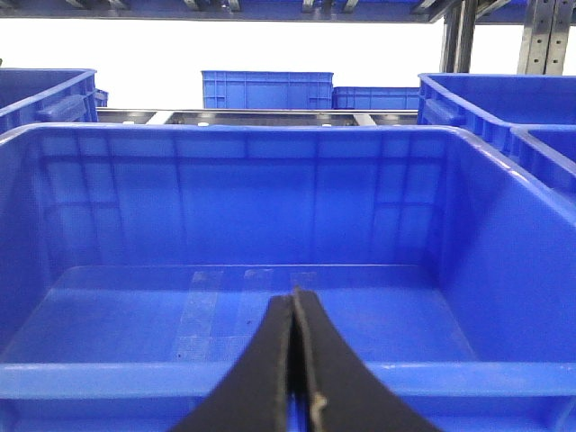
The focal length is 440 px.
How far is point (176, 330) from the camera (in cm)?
39.5
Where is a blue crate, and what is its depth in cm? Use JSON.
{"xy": [238, 90], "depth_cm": 125.7}
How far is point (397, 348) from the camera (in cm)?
37.7
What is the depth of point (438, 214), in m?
0.441
